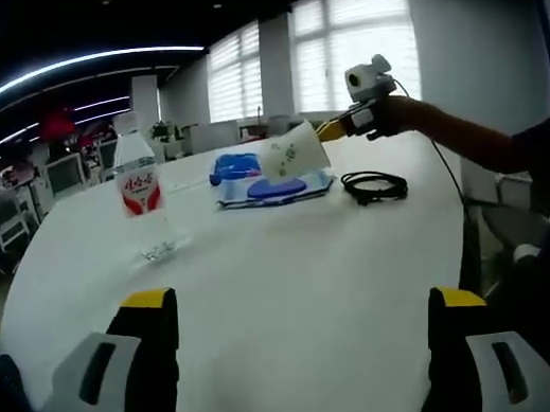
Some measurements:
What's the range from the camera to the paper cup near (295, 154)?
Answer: 27.4 cm
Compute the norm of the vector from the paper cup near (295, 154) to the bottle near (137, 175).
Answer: 18.8 cm
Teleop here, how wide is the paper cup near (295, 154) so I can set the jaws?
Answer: 5.7 cm
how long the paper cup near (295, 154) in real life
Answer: 8.1 cm
